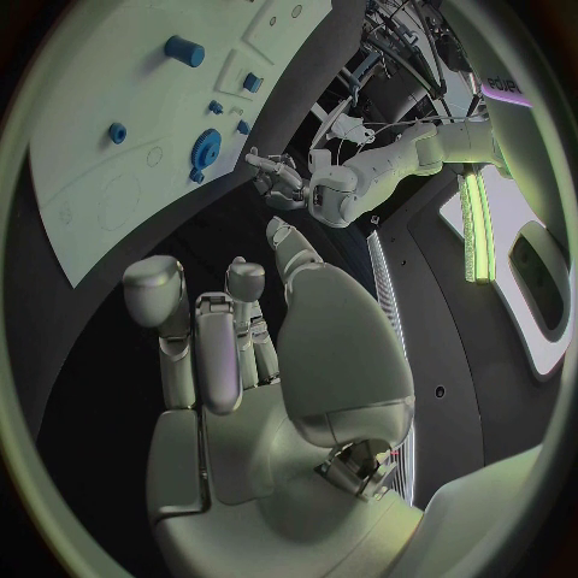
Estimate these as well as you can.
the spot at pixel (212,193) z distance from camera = 0.38 m
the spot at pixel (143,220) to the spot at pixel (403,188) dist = 3.21 m
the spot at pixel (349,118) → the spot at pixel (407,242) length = 1.54 m
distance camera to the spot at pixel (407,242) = 1.88 m
